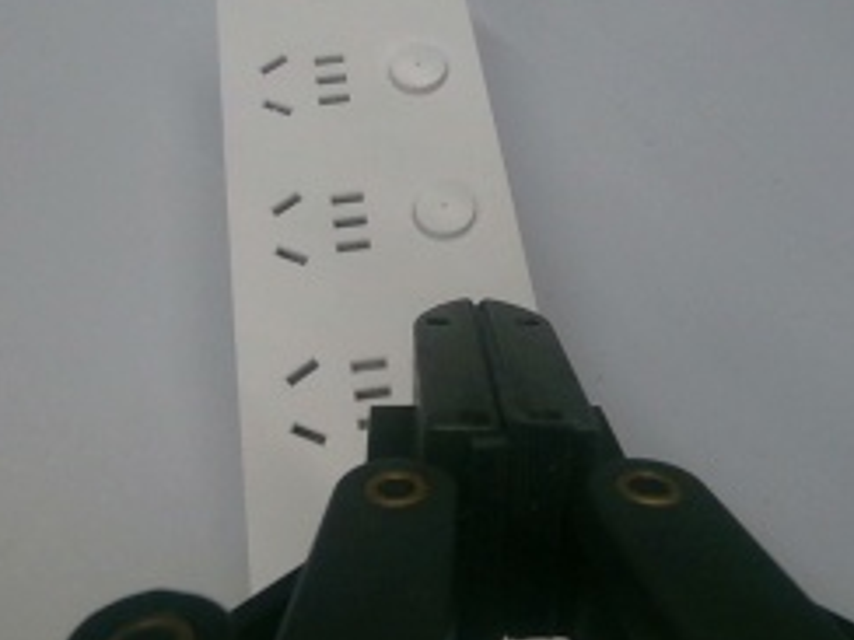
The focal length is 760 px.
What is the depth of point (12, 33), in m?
0.237
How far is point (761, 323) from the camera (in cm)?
19.9
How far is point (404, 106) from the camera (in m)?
0.187
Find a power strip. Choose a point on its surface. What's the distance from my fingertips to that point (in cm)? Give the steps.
Where the fingertips would meet: at (454, 358), depth ~ 11.2 cm
Power strip: at (365, 183), depth ~ 17.8 cm
Ahead = object depth - fingertip depth = 17.8 - 11.2 = 6.6 cm
Right of the fingertips ~ -1.6 cm
Down from the fingertips ~ -3.7 cm
Straight-line distance = sqrt(ahead**2 + right**2 + down**2) = sqrt(6.6**2 + (-1.6)**2 + (-3.7)**2) = 7.7 cm
